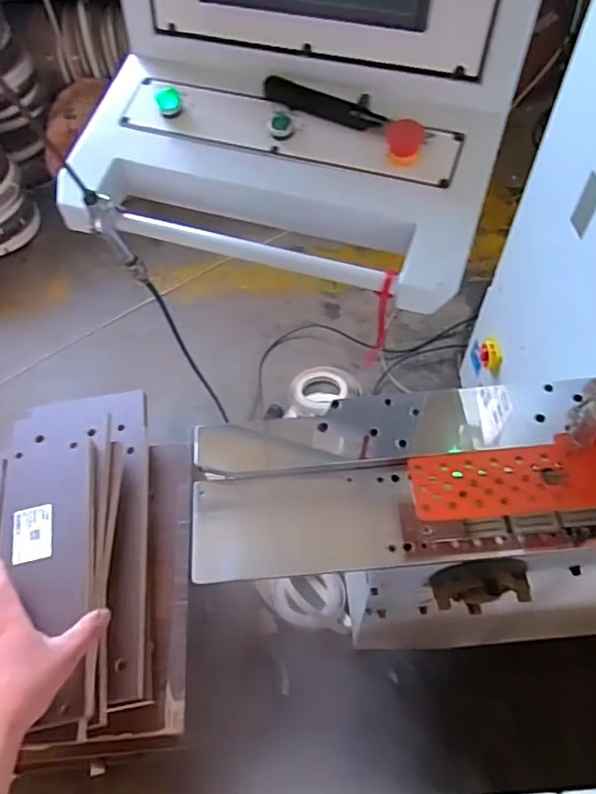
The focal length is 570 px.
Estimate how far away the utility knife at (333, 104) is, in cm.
66.4
